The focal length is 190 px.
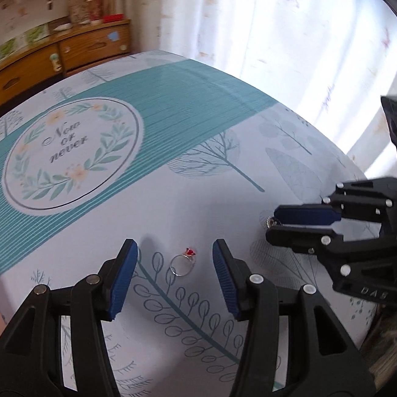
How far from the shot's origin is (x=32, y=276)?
0.10 metres

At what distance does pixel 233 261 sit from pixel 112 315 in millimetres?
65

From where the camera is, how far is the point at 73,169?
162 mm

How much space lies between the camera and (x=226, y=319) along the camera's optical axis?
119mm

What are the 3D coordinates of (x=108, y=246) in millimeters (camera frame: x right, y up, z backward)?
(-70, -39, -133)

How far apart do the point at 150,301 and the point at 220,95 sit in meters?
0.30

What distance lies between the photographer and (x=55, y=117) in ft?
0.66

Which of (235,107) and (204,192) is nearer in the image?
(204,192)

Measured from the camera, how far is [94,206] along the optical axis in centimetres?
14.7

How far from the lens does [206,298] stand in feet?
0.41

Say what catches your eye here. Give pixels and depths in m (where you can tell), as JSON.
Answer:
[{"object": "white curtain", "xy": [317, 61]}, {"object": "brooch", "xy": [270, 220], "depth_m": 0.158}, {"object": "red stone", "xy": [190, 252], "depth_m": 0.141}]

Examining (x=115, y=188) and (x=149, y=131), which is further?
(x=149, y=131)

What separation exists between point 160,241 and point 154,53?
0.48 meters

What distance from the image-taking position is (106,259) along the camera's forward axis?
5.00 inches

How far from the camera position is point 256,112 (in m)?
0.26

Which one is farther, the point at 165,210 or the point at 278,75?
the point at 278,75

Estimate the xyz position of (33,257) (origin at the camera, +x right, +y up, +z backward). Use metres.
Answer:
(-0.141, -0.054, -0.110)

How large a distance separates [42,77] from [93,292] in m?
0.92
